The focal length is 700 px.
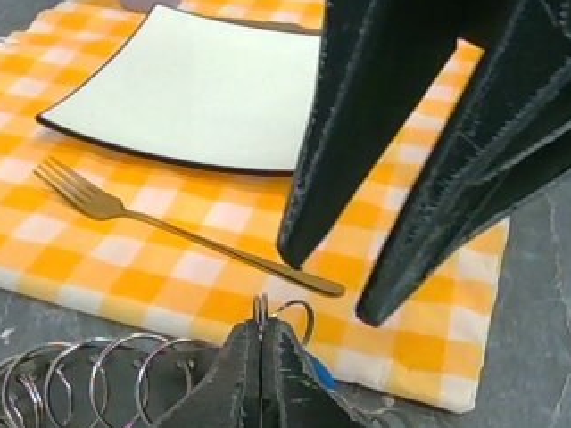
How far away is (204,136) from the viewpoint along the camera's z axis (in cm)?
48.8

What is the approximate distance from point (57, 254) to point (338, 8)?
11.87 inches

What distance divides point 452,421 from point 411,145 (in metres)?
0.226

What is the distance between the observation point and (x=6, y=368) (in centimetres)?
34.0

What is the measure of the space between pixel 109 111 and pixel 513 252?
0.961 ft

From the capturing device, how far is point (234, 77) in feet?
1.823

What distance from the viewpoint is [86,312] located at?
376mm

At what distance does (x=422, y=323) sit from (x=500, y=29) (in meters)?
0.258

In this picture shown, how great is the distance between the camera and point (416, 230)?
0.147 meters

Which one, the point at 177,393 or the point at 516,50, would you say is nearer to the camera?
the point at 516,50

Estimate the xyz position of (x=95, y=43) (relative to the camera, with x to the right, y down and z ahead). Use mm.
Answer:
(-166, -148, 615)

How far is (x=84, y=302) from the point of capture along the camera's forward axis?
1.235ft

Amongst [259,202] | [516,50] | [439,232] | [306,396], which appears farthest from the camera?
[259,202]

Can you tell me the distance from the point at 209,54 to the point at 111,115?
118 millimetres

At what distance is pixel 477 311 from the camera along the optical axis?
377 millimetres

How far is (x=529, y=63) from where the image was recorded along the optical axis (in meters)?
0.127

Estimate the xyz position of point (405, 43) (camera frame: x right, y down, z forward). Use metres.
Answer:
(0.027, -0.038, 0.160)

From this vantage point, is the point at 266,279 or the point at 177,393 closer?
the point at 177,393

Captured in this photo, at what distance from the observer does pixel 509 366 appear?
35.8 centimetres

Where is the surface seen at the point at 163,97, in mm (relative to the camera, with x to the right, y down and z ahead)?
(-91, -87, 526)

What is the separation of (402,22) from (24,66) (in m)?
0.496

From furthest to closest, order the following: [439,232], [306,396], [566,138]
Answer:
[566,138] > [439,232] > [306,396]
